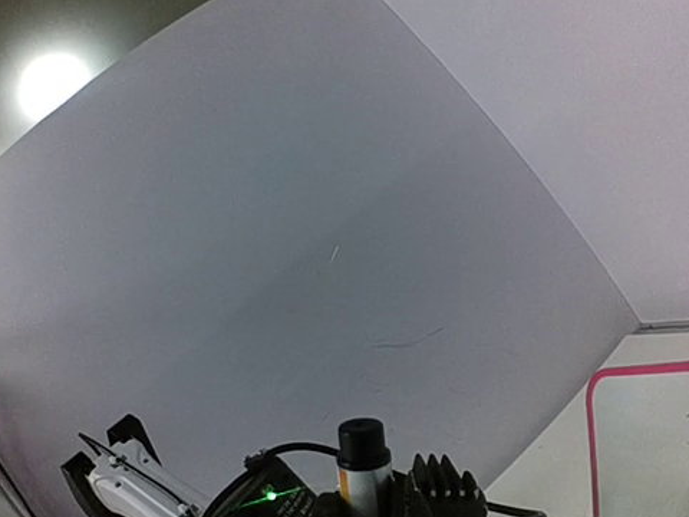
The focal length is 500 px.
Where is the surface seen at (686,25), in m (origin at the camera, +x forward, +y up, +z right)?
(0.400, 0.252, 0.362)

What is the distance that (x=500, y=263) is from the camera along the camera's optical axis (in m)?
0.818

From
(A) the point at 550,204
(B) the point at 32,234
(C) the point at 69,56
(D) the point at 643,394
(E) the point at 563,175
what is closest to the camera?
(D) the point at 643,394

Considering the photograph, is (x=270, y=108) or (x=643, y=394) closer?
(x=643, y=394)

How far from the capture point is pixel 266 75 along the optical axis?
31.58 inches

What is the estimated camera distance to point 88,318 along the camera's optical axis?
699 millimetres

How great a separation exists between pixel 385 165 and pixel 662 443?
0.642 metres

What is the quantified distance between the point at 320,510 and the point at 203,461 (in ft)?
2.318

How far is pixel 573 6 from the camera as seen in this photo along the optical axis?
1.702 ft

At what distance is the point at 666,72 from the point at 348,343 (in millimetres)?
589

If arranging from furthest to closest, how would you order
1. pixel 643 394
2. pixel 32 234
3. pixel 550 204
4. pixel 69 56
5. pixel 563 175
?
1. pixel 69 56
2. pixel 550 204
3. pixel 563 175
4. pixel 32 234
5. pixel 643 394

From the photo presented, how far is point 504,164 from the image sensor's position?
33.40 inches

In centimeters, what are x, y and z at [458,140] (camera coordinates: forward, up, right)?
(84.1, 20.9, 20.0)

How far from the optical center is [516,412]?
782mm

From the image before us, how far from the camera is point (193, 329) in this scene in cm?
72.4

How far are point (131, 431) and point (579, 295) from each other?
0.761 metres

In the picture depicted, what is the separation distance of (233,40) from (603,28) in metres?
0.601

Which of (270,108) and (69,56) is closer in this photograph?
(270,108)

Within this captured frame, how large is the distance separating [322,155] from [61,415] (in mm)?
597

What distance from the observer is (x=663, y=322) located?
769mm

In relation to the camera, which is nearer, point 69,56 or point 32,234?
point 32,234

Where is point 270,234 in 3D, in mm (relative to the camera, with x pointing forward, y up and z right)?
(765, 37, -115)

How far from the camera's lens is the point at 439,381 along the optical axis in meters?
0.771
